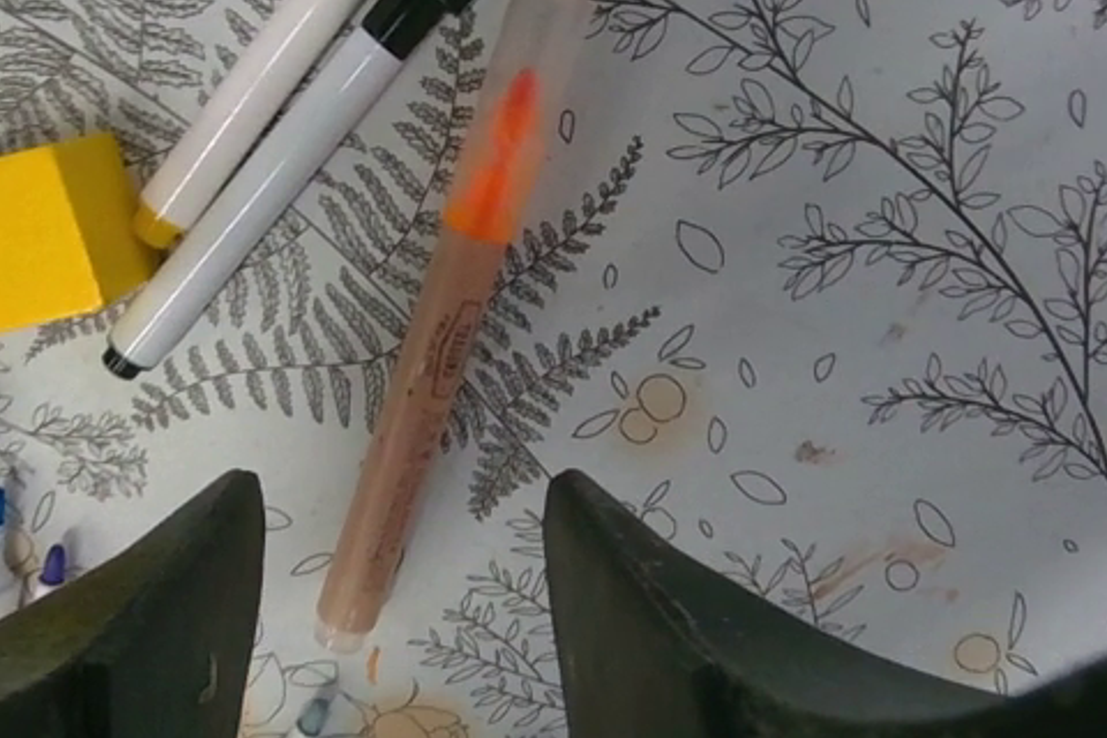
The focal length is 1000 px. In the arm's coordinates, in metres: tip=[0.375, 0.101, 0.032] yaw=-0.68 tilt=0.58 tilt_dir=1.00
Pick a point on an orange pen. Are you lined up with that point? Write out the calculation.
Orange pen: pixel (437, 344)
Spot straight below the gripper: (411, 437)
Offset right in the image ≈ 0.005 m
Offset up in the image ≈ 0.017 m
Image right, in the arm's axes = (cos(yaw), sin(yaw)) = (cos(-0.68), sin(-0.68)) = (0.778, -0.629)
Image up, in the arm's axes = (-sin(yaw), cos(yaw)) = (0.629, 0.778)
Move = offset right × image right + offset up × image up = 0.005 × (0.778, -0.629) + 0.017 × (0.629, 0.778) = (0.015, 0.010) m
Target = tip + move = (0.375, 0.101) + (0.015, 0.010) = (0.390, 0.111) m
Length of the move = √(0.015² + 0.010²) = 0.018 m
Lined up (within 0.02 m)? 0.018 < 0.02, so yes
